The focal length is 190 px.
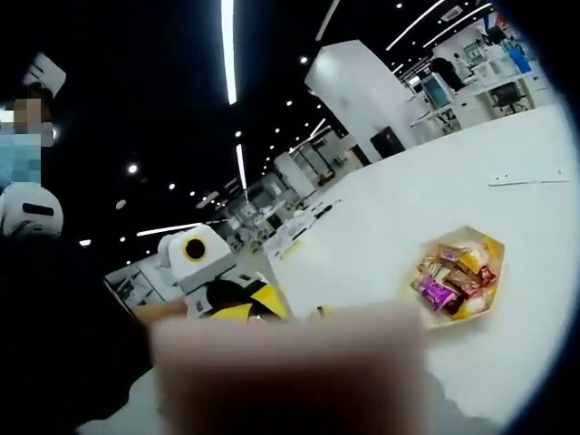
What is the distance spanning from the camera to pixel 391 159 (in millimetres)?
1195

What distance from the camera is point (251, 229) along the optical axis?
5243 millimetres

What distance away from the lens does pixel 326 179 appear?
17.915 ft

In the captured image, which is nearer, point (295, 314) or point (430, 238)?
point (430, 238)

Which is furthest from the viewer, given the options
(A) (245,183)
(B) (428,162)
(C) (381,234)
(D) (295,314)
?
(A) (245,183)

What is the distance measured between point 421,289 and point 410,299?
0.04 meters

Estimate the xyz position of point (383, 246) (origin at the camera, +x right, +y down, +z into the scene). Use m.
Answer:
(0.258, 0.072, 0.475)

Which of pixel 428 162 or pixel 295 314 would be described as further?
pixel 428 162

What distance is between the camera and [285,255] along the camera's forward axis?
1.04 meters

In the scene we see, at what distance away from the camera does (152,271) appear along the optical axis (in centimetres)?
432.8

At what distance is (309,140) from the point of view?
5.25 m

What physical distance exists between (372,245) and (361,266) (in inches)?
3.45

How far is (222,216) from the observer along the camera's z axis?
5.14 m

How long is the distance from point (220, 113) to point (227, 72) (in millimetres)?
1156

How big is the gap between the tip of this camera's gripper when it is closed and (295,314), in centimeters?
40.7

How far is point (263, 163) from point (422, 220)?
5.16 m

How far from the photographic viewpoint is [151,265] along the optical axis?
4.42 meters

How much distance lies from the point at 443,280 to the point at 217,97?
3.04 m

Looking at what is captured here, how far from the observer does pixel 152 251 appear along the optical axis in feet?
15.07

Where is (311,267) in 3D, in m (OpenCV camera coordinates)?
(0.082, 0.171, 0.681)

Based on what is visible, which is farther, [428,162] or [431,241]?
[428,162]

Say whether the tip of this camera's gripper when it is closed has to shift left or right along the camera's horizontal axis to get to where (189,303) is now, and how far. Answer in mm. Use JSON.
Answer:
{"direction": "left", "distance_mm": 118}

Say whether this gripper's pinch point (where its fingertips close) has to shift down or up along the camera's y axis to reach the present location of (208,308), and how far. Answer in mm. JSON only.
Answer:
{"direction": "down", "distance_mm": 32}

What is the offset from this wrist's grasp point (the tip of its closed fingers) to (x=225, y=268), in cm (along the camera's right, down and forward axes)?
(-8.5, 0.0, 8.2)

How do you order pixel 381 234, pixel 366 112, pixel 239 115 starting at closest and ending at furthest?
pixel 381 234
pixel 366 112
pixel 239 115

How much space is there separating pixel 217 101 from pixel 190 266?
2.95 meters

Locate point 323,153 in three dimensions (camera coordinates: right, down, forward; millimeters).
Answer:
(1018, -1988, 5412)
